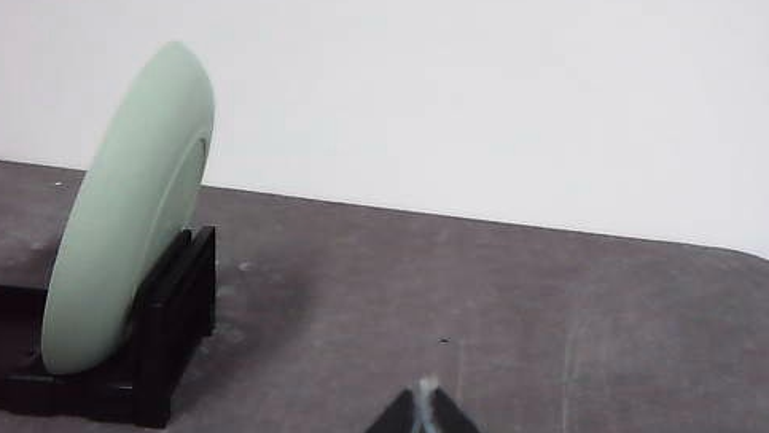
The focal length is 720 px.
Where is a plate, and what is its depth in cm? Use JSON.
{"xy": [142, 183], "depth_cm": 33.9}
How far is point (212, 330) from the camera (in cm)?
50.9
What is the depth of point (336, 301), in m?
0.575
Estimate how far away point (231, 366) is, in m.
0.472
